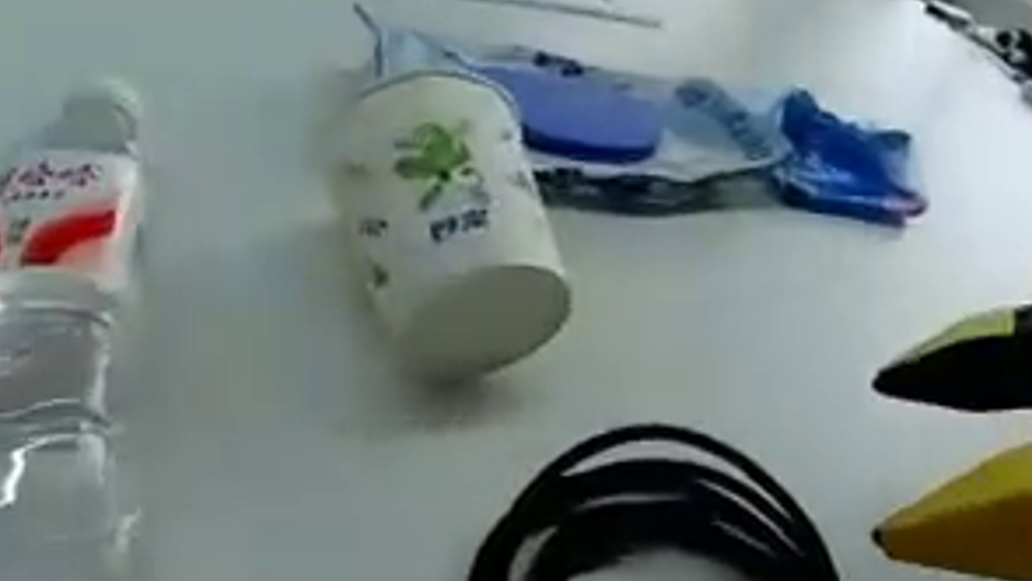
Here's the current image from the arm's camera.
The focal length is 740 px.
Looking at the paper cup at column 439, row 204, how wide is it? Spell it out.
five centimetres

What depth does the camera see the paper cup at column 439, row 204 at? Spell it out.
nineteen centimetres

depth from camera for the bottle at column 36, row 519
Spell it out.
twelve centimetres

